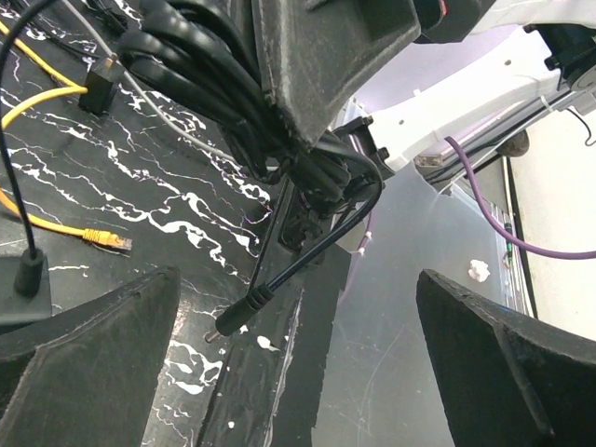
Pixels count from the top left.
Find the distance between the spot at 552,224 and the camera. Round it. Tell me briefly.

About 270 cm from the camera.

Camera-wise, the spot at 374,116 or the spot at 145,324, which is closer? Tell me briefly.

The spot at 145,324, I think.

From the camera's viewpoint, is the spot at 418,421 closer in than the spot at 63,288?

no

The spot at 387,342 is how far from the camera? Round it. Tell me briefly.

55 cm, roughly.

